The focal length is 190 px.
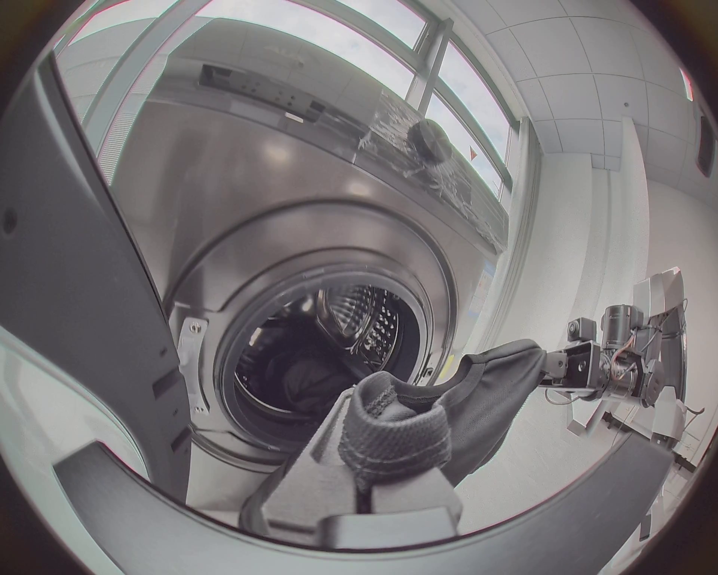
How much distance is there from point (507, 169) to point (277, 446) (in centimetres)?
257.9

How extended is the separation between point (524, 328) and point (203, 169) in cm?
266.7

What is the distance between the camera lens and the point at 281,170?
0.474 feet

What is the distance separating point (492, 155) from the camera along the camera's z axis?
4.454 feet

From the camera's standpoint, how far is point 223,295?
6.23 inches

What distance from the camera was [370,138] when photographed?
0.531 feet

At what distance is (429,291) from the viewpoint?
11.25 inches

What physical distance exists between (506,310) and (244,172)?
2.524m

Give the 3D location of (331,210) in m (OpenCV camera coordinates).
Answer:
(-0.027, -0.074, 0.180)

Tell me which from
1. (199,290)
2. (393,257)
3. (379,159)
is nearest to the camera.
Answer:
(199,290)

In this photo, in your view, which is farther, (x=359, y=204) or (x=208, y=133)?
(x=359, y=204)

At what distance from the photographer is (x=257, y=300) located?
0.172 m

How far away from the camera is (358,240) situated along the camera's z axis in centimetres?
20.8

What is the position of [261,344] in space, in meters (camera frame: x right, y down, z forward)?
(-0.255, 0.151, 0.467)

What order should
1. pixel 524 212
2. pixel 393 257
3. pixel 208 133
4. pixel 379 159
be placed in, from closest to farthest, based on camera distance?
1. pixel 208 133
2. pixel 379 159
3. pixel 393 257
4. pixel 524 212

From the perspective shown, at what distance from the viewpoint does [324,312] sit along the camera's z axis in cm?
52.8

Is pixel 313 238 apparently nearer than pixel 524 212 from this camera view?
Yes

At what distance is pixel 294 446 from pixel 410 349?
0.259m

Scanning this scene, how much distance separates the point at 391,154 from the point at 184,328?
10.62 inches

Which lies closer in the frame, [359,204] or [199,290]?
[199,290]

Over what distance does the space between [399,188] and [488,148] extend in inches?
76.40

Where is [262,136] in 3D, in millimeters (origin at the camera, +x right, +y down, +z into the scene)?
(-80, -126, 127)

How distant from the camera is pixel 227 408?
7.20 inches
